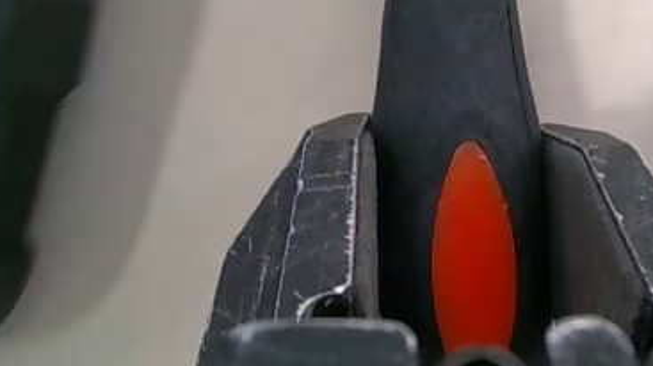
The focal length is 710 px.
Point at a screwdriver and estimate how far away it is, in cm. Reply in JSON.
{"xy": [458, 141], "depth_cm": 8.6}
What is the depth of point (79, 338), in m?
0.114
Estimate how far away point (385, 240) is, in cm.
8.6
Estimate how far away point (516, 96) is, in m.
0.089
